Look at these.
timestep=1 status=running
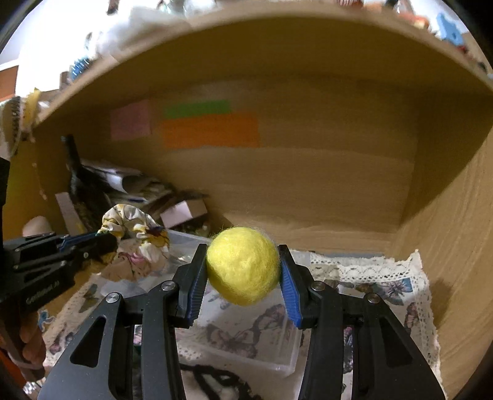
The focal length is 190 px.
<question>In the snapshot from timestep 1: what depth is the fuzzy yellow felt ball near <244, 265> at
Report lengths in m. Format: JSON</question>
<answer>{"value_m": 0.095}</answer>
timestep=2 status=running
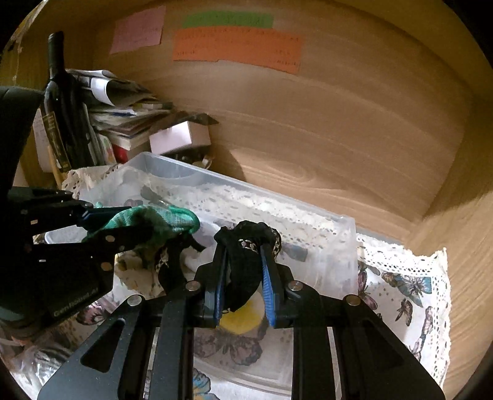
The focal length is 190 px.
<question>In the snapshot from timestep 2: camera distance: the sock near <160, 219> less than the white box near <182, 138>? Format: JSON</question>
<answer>{"value": true}</answer>
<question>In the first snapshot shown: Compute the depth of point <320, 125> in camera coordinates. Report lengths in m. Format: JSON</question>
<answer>{"value_m": 0.283}</answer>
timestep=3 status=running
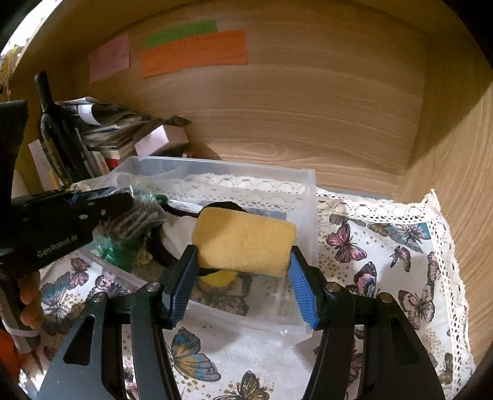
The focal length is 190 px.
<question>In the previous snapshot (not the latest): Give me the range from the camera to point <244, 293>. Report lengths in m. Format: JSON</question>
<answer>{"value_m": 0.097}</answer>
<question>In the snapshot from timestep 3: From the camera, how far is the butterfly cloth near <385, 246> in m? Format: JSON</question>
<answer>{"value_m": 0.177}</answer>
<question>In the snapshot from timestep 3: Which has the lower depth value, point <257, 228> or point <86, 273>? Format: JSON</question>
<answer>{"value": "point <257, 228>"}</answer>
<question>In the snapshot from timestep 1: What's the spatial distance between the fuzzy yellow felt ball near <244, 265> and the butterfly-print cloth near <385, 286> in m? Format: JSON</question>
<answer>{"value_m": 0.300}</answer>
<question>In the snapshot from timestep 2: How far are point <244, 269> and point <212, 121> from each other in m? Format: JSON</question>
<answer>{"value_m": 0.258}</answer>
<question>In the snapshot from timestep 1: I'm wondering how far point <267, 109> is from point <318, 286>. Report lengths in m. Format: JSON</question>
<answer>{"value_m": 0.297}</answer>
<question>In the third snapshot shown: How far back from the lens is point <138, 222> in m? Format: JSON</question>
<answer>{"value_m": 0.160}</answer>
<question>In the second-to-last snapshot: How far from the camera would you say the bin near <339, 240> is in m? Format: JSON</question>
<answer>{"value_m": 0.174}</answer>
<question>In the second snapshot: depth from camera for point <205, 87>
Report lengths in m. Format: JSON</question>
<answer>{"value_m": 0.258}</answer>
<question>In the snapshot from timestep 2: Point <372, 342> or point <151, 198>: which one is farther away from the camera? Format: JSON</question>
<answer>{"value": "point <151, 198>"}</answer>
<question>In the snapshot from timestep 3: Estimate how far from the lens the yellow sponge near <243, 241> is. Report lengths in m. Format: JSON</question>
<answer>{"value_m": 0.113}</answer>
